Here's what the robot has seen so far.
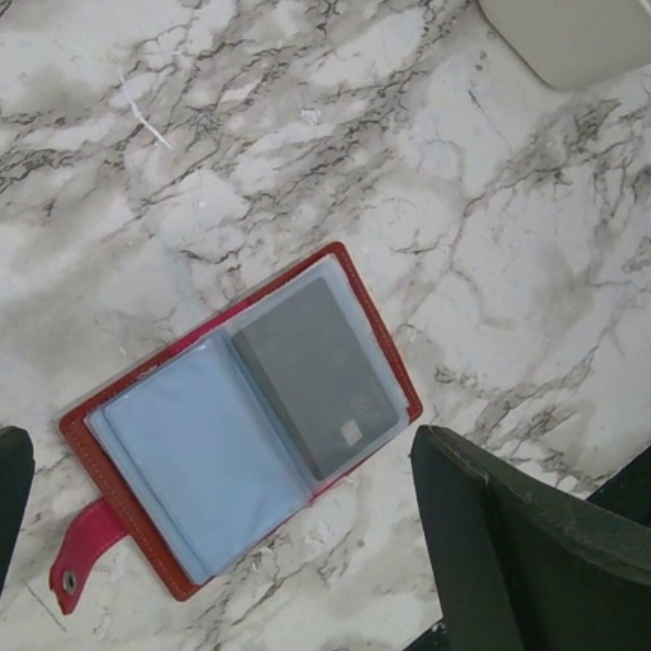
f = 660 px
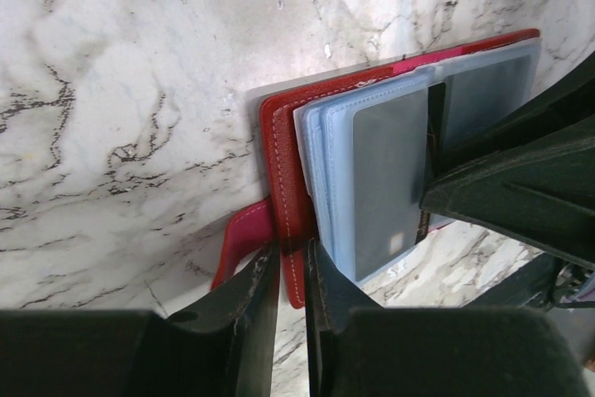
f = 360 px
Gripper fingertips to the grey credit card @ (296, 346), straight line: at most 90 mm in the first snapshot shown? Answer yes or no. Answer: no
